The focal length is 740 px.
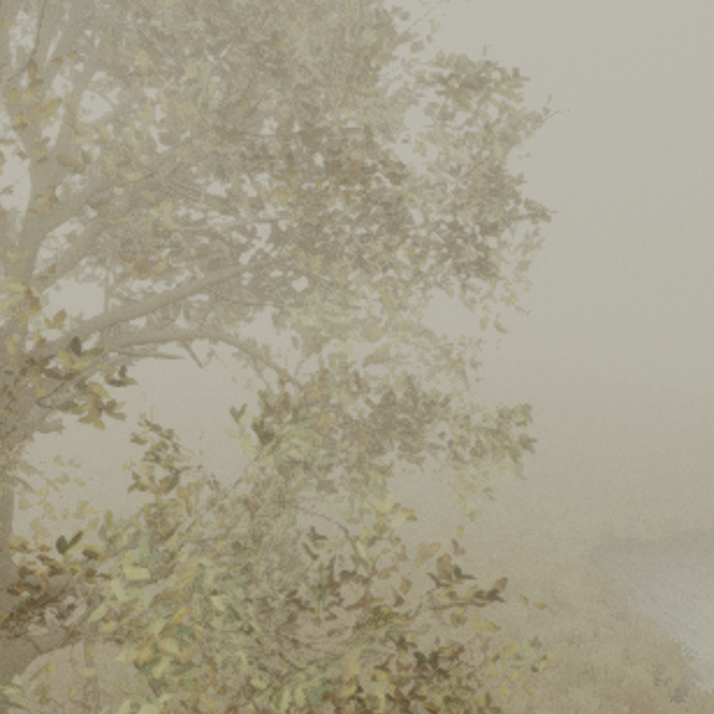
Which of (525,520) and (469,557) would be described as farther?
(525,520)

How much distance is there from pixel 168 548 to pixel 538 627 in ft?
33.9

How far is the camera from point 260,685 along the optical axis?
639cm

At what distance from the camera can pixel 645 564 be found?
61.6 ft

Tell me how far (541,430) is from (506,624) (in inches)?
708

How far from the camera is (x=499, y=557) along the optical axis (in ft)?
58.6

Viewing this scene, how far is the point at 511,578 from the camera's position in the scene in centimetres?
1657

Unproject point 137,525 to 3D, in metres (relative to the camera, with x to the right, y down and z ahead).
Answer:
(-1.83, 1.32, 6.38)

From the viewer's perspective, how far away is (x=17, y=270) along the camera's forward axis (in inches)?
312

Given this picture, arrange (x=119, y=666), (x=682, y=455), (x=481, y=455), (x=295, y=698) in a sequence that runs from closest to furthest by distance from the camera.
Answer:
(x=295, y=698)
(x=481, y=455)
(x=119, y=666)
(x=682, y=455)

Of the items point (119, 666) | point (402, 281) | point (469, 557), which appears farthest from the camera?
point (469, 557)

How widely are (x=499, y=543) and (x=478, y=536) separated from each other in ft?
2.32

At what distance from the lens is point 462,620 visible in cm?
738

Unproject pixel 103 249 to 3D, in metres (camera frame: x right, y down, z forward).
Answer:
(-3.50, -1.52, 9.91)

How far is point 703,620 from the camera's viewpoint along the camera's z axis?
53.4 ft

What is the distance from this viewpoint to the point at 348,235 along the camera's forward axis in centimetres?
728

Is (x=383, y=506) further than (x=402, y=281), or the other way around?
(x=402, y=281)

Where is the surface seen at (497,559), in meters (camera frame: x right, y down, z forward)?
(3.06, 4.31, 17.83)

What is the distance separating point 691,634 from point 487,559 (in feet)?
13.1

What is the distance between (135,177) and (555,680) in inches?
410

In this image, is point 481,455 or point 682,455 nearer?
point 481,455
